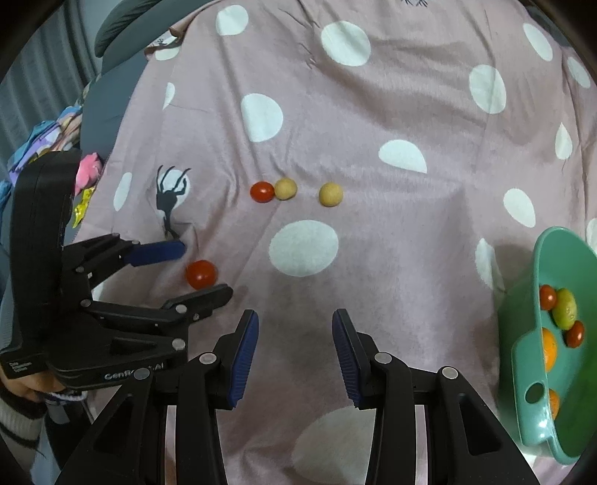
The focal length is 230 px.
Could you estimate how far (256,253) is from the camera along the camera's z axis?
22.9cm

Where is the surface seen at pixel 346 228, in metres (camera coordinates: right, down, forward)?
(0.050, -0.028, 0.233)

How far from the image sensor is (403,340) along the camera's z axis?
0.502 feet

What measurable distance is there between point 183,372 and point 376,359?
6.9cm

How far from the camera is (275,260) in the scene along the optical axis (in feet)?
0.726

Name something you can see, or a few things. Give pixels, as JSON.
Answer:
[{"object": "green fruit", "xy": [565, 309]}, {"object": "green bowl", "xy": [537, 335]}]

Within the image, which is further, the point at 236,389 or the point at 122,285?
the point at 122,285

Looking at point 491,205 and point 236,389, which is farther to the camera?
point 491,205

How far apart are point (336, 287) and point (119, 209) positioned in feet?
1.196

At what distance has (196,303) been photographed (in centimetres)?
13.1

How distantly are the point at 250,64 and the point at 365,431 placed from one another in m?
0.414

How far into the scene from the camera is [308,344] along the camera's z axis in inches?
6.52

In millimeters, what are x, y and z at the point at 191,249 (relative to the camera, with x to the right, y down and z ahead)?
(-104, -6, 209)

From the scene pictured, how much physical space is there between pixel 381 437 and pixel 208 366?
60 mm

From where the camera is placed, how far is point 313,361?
156 millimetres

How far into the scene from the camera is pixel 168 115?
25.3 cm

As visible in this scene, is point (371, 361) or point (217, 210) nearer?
point (371, 361)

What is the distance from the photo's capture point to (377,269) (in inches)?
7.76
